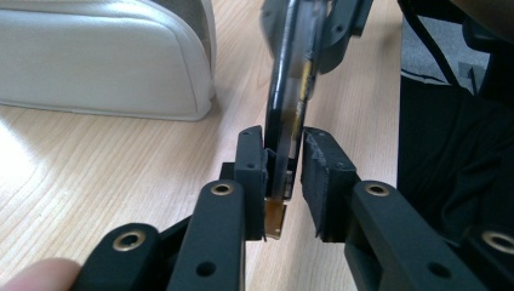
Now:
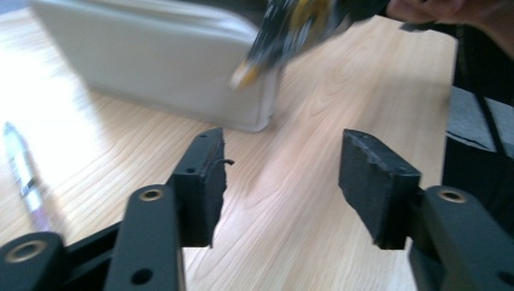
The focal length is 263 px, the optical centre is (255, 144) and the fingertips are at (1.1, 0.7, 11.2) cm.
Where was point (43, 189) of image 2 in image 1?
out of view
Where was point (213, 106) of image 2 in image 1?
[143, 101]
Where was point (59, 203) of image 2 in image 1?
out of view
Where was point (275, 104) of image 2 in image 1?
[216, 83]
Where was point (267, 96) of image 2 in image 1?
[199, 80]
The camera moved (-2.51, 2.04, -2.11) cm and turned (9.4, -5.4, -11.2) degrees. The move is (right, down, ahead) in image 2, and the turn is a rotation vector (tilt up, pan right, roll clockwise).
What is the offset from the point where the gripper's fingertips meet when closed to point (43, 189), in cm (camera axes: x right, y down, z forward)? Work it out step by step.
In image 1: out of view, so can't triangulate
Estimated depth ≈ 19.2 cm
Right of the camera ≈ -15.7 cm
Down from the camera ≈ 3.3 cm
Offset = (right, down, depth) - fingertips = (-15.7, 3.3, 19.2) - (1.1, 0.7, 11.2) = (-16.8, 2.6, 8.0) cm
Is that point where the fingertips would close? no
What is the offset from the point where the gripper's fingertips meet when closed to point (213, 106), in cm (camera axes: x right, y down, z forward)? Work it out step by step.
In image 1: (143, 101)
Lens distortion: small
Corrected for the turn = (143, 101) rotated by (-9.4, 5.4, 11.2) degrees = (179, 128)
Parallax in x = 179 - 213 = -34 px
Pixels from centre = 179 - 255 = -76 px
Depth = (focal length × move right - pixels from centre × move ahead) / parallax = (263 × (-2.51) - (-76) × (-2.11)) / (-34) = (-660.13 - 160.36) / (-34) = -820.49 / (-34) = 24.1 cm
Right of the camera = (x - centre x) × depth / focal length = (213 - 255) × 24.1 / 263 = -3.8 cm
Down from the camera = (y - centre y) × depth / focal length = (106 - 144) × 24.1 / 263 = -3.5 cm
Offset = (right, down, depth) - fingertips = (-3.8, -3.5, 24.1) - (1.1, 0.7, 11.2) = (-4.9, -4.2, 12.9) cm
Is that point where the fingertips would close? no
